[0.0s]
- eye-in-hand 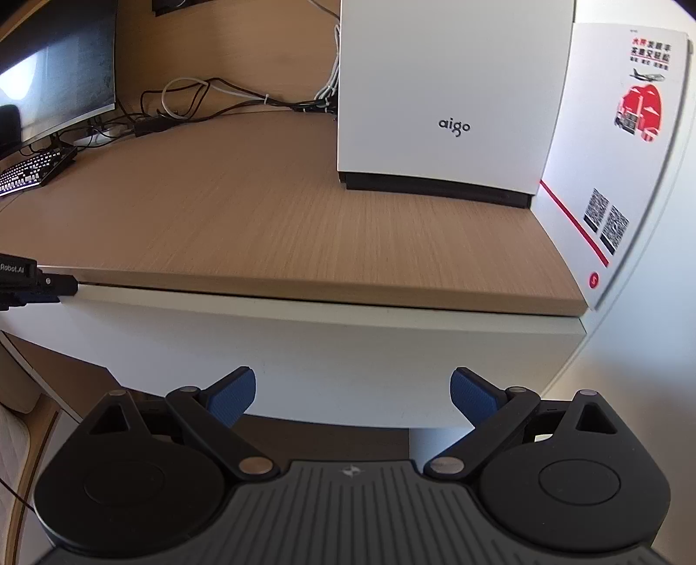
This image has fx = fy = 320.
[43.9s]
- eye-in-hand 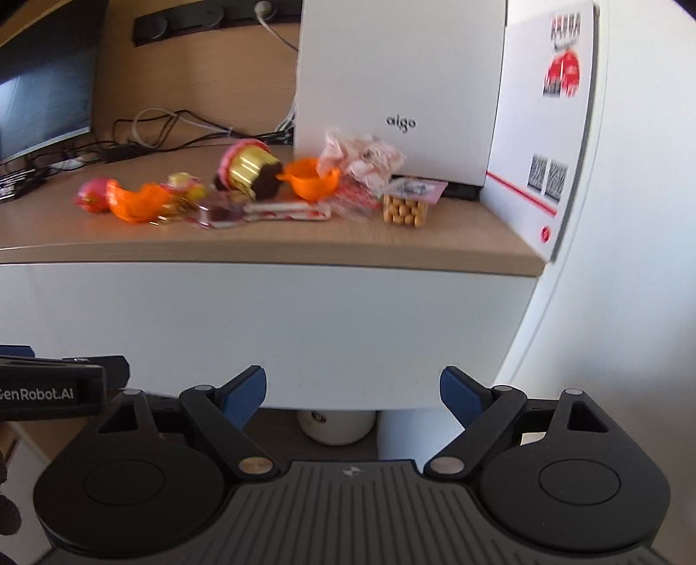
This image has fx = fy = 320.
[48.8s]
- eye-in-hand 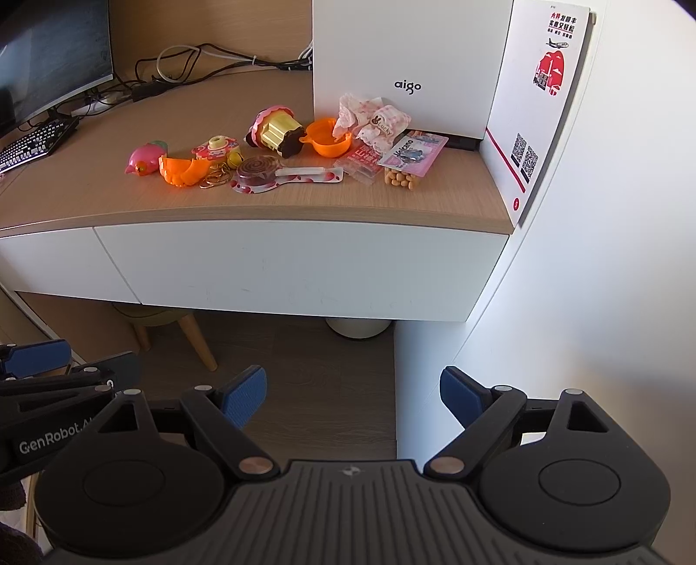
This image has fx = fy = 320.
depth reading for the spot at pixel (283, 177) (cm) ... 30
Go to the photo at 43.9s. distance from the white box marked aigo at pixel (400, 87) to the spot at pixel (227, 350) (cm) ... 31
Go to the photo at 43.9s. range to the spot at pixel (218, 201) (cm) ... 25
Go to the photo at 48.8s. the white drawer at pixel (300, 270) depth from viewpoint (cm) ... 35
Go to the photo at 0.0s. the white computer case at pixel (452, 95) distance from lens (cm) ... 21
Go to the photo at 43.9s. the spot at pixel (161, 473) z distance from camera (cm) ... 5
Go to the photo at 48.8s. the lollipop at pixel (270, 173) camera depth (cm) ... 29
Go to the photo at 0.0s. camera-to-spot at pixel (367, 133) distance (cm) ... 24
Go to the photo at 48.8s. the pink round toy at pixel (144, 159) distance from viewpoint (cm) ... 29
